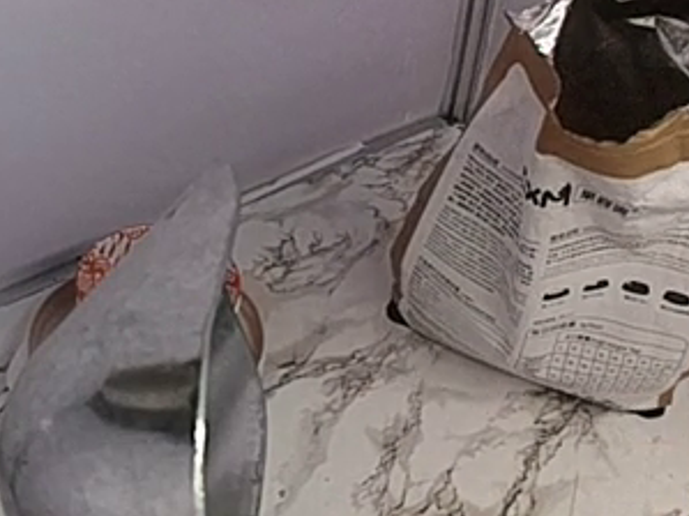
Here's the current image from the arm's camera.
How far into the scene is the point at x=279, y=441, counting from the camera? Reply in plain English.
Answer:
Approximately 0.545 m.
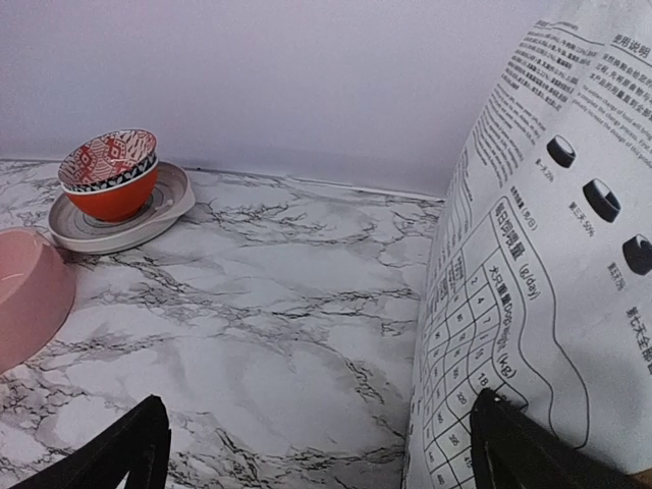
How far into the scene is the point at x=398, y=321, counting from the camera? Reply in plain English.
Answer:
Approximately 0.280 m.
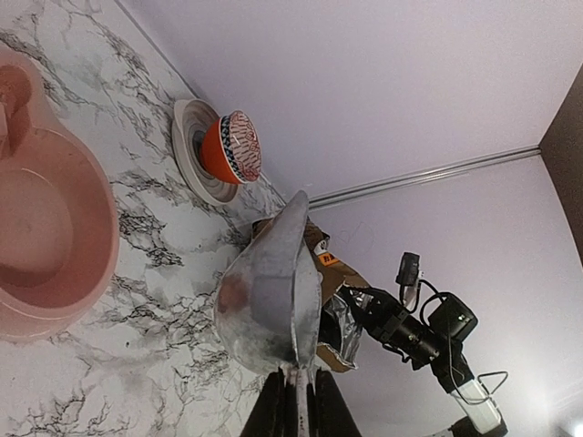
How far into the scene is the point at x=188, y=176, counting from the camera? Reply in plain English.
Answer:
Approximately 0.411 m.
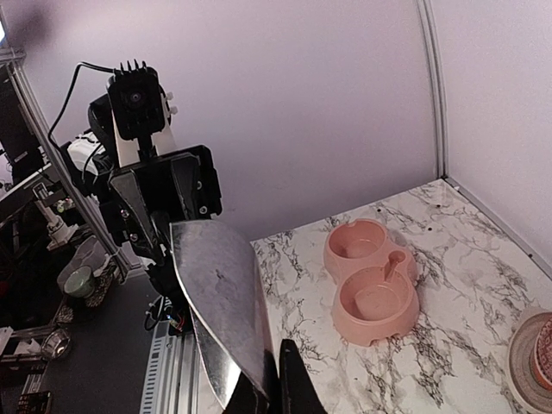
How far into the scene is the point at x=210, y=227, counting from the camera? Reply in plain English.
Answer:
Approximately 0.115 m.
